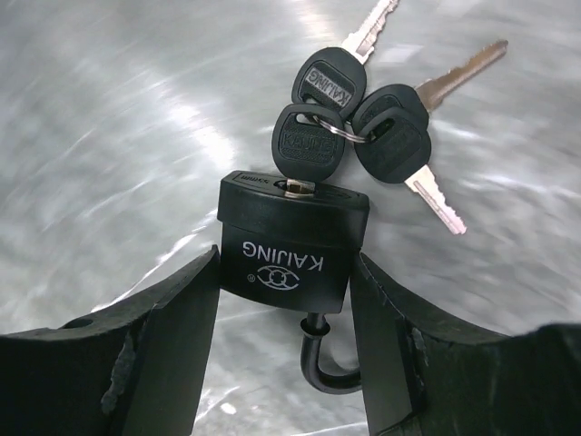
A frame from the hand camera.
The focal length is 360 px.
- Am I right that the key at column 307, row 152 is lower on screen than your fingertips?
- No.
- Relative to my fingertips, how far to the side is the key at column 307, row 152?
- 0.4in to the right to line up with the key at column 307, row 152.
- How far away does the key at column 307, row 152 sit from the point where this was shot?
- It's 5.3in away.
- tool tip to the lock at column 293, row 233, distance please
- approx 1.0in
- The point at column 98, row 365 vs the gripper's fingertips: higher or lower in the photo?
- The point at column 98, row 365 is lower in the photo.
